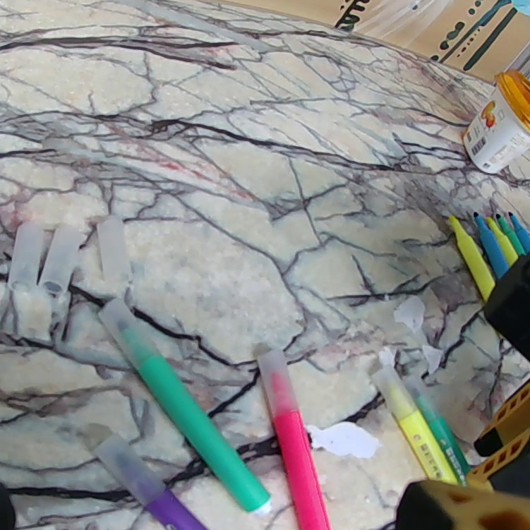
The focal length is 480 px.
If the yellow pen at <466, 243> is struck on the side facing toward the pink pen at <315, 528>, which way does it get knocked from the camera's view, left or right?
Right

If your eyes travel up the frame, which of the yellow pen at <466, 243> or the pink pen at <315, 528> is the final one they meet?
The yellow pen

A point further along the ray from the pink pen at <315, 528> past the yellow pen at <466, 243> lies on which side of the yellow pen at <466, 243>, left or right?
Right

